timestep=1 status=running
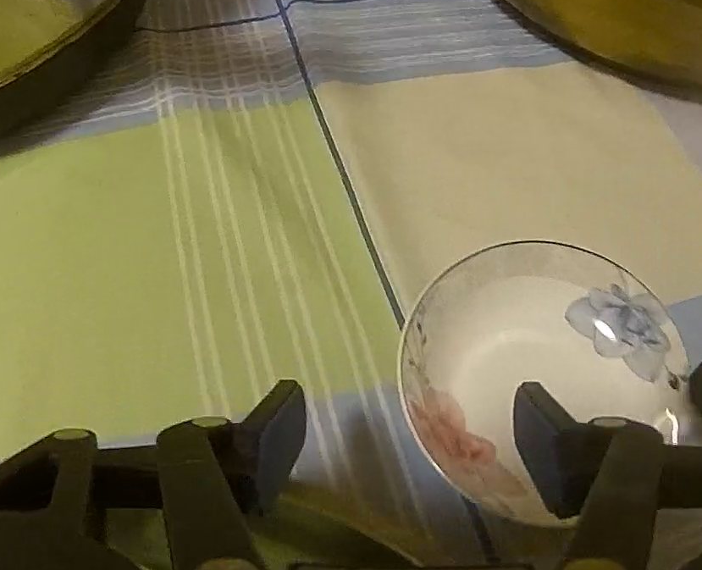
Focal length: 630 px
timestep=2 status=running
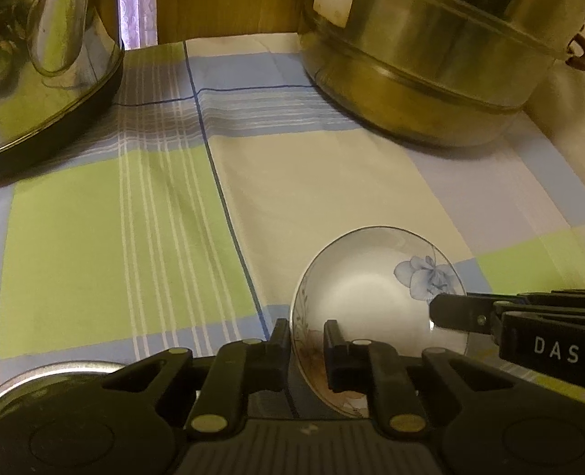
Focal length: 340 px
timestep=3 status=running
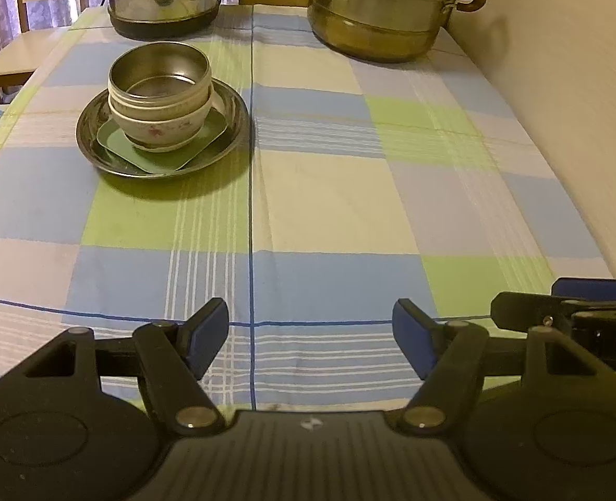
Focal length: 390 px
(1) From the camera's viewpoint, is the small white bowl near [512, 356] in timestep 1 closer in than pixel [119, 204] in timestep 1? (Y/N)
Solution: Y.
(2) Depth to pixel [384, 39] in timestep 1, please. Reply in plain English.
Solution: Looks like 31.2 cm.
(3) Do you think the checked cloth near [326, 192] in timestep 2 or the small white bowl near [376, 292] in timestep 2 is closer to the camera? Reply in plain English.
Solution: The nearer one is the small white bowl.
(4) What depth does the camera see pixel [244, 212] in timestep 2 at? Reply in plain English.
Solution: The camera is 22.9 cm from pixel [244, 212] in timestep 2.
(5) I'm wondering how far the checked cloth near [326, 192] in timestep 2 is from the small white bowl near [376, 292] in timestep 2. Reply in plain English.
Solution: I'd say 9.4 cm.
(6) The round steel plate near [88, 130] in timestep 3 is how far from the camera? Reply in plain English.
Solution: Looks like 40.0 cm.
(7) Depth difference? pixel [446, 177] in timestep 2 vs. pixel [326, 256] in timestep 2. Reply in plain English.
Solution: My estimate is 10.7 cm.
